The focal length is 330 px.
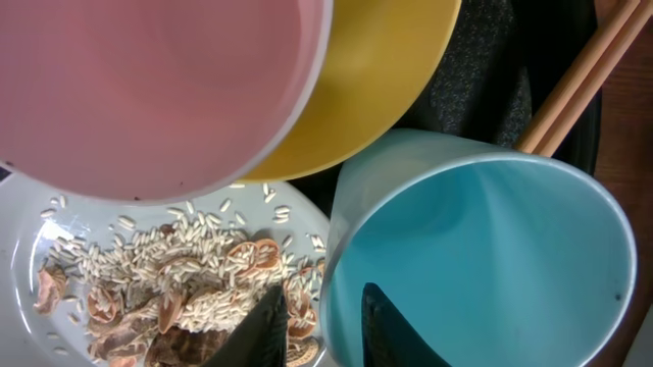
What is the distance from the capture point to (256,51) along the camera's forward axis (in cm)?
12.6

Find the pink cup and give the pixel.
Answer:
[154,82]

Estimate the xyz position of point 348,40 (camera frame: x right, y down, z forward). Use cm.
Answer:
(0.8, -5.8, 13.3)

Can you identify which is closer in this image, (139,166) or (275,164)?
(139,166)

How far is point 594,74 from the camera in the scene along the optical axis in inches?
4.78

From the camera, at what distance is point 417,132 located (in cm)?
13.6

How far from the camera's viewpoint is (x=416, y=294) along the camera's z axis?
13.3cm

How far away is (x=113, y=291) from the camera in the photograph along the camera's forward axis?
0.534 ft

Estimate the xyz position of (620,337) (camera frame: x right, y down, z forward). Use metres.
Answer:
(0.182, 0.095, 0.203)

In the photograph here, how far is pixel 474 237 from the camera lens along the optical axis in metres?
0.137

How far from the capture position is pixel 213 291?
0.153 metres

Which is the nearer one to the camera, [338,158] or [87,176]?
[87,176]

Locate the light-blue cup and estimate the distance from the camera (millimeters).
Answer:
(490, 256), 125 millimeters

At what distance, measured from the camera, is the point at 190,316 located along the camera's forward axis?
0.493 ft

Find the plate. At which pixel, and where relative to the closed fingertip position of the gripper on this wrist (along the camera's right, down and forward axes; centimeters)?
(26,240), offset (-13.9, -0.8, 5.7)

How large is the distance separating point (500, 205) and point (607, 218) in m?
0.046

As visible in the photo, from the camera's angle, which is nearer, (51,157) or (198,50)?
(51,157)

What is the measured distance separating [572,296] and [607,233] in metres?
0.023

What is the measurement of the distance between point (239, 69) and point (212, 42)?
0.047 feet

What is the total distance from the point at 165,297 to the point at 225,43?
115 mm
